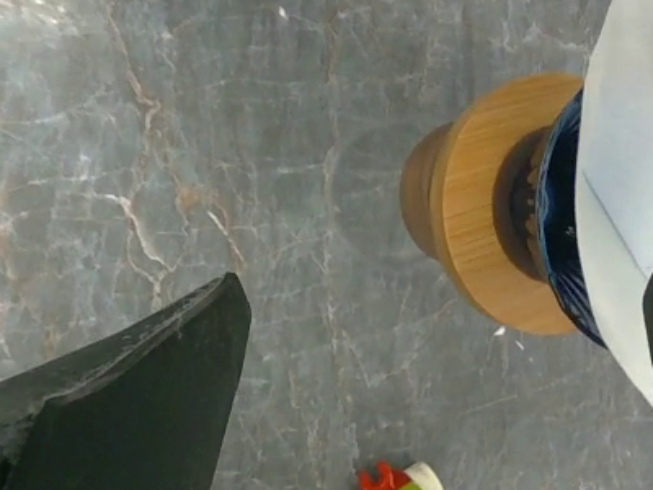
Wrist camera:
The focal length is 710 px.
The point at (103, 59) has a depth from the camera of 0.343 m.
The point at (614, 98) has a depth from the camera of 0.161 m.
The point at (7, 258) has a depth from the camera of 0.337 m.
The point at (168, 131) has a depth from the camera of 0.354 m.
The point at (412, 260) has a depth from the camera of 0.401 m.
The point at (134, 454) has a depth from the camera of 0.105 m.
